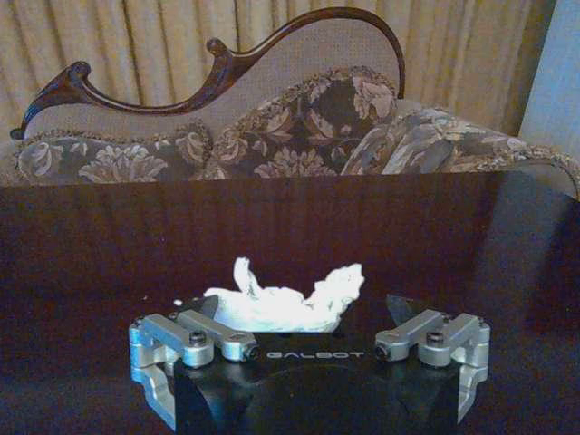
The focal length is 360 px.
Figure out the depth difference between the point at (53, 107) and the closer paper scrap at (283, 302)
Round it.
125 cm
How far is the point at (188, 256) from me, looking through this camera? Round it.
29 cm
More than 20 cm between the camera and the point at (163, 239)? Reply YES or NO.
YES
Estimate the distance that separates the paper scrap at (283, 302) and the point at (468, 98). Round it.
235 cm
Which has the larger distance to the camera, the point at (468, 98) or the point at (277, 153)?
the point at (468, 98)
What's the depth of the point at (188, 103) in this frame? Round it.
152 cm
